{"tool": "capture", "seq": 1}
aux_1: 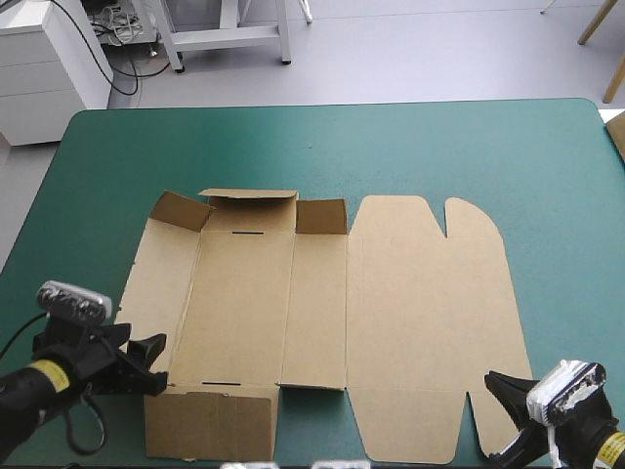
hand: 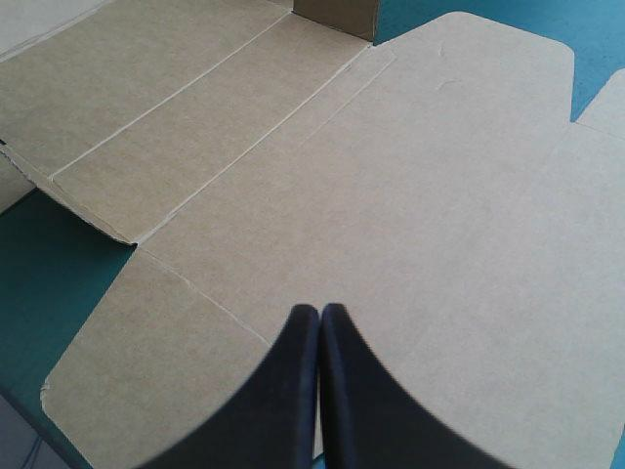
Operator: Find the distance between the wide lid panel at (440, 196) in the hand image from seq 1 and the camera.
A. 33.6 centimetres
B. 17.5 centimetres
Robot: A
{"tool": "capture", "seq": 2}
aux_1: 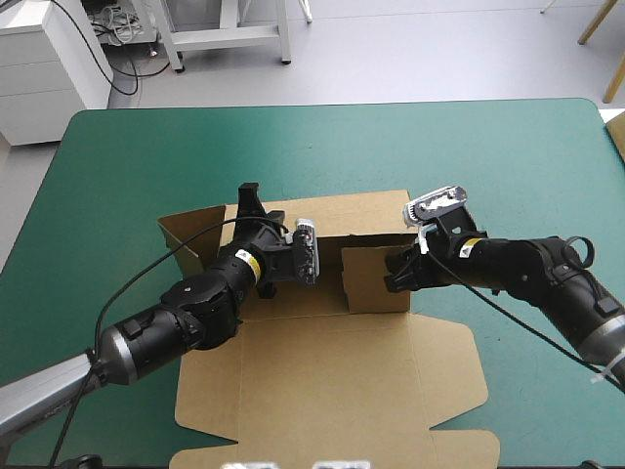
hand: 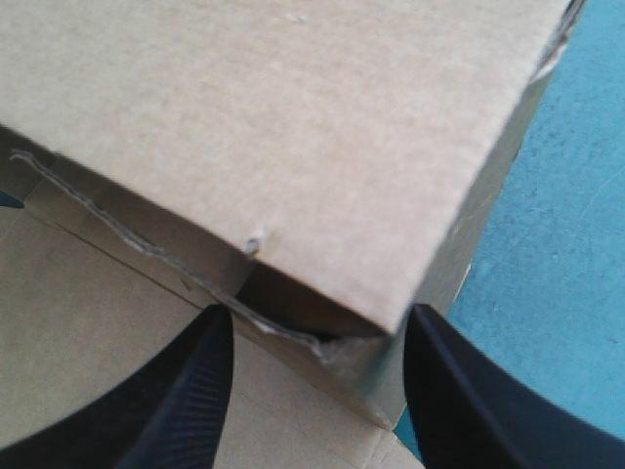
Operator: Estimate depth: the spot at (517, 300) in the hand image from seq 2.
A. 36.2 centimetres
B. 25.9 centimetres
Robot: B
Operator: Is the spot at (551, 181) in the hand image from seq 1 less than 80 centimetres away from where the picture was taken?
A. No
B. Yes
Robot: B
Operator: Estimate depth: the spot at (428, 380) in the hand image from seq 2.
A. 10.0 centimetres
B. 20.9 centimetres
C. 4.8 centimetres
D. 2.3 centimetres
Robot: A
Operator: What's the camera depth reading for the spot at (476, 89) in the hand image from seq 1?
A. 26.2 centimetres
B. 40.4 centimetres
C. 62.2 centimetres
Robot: B
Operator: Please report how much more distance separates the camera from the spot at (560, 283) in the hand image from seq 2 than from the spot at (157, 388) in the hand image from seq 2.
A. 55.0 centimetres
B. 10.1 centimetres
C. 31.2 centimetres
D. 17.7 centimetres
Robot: D
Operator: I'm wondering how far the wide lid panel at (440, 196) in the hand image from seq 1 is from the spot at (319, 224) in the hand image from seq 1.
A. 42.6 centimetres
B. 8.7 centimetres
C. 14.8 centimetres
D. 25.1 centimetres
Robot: B
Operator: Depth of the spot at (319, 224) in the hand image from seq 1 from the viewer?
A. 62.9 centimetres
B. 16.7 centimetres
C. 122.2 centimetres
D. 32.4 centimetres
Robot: D
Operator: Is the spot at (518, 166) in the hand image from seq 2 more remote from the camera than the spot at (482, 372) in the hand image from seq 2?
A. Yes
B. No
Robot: A
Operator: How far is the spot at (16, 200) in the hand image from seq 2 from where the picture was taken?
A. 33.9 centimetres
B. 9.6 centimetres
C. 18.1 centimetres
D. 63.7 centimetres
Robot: A
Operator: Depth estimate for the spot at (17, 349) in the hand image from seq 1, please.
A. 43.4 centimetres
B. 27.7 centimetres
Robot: B
